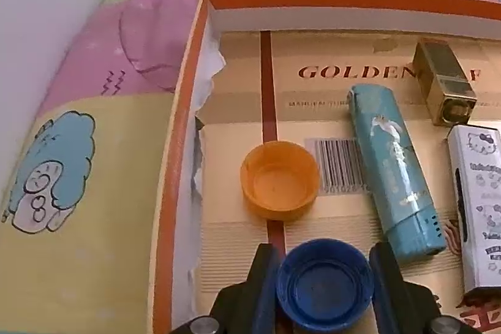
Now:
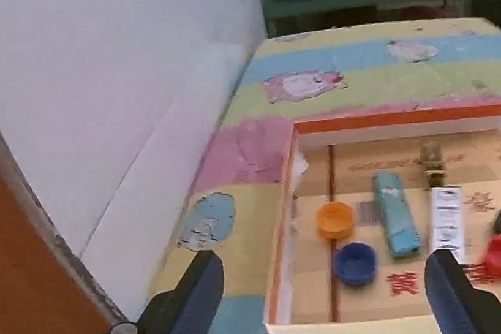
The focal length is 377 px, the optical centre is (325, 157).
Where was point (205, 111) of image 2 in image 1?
out of view
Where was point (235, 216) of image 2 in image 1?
[94, 158]
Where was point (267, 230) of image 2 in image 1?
[147, 191]
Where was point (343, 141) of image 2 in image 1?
[286, 26]
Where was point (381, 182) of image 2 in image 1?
[365, 105]
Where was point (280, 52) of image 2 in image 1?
out of view
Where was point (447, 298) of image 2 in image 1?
on the gripper
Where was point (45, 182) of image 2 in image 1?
out of view
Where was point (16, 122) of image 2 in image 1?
out of view
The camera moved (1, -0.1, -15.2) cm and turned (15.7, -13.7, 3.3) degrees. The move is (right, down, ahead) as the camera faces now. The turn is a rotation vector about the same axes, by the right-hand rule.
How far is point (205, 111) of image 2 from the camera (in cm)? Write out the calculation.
In image 1: out of view, so can't triangulate
Depth ≈ 45.3 cm
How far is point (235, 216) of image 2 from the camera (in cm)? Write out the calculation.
In image 1: (94, 158)
Lens distortion: too large to triangulate
Depth ≈ 32.4 cm
